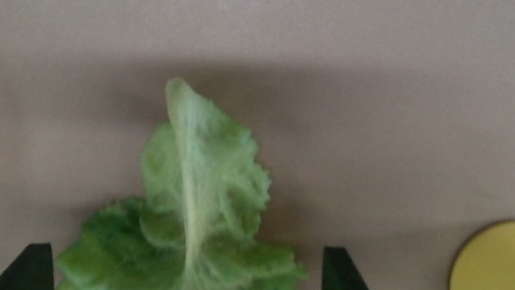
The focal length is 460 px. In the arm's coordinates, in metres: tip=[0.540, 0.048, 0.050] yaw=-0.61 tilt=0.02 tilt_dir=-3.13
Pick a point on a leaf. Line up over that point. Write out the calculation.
Leaf: pixel (184, 279)
Going straight down, the gripper lands at: (198, 217)
Offset right in the picture ≈ -0.008 m
Offset up in the picture ≈ -0.031 m
Picture right, in the arm's axes = (cos(yaw), sin(yaw)) = (cos(-0.61), sin(-0.61)) = (0.820, -0.573)
Picture up, in the arm's axes = (-sin(yaw), cos(yaw)) = (0.573, 0.820)
Move = offset right × picture right + offset up × picture up = -0.008 × (0.820, -0.573) + (-0.031) × (0.573, 0.820) = (-0.024, -0.021) m
New position = tip + move = (0.540, 0.048) + (-0.024, -0.021) = (0.516, 0.027) m
Length of the move = √((-0.024)² + (-0.021)²) = 0.032 m
Lined up to begin with (within 0.02 m)? 0.032 ≥ 0.02, so no
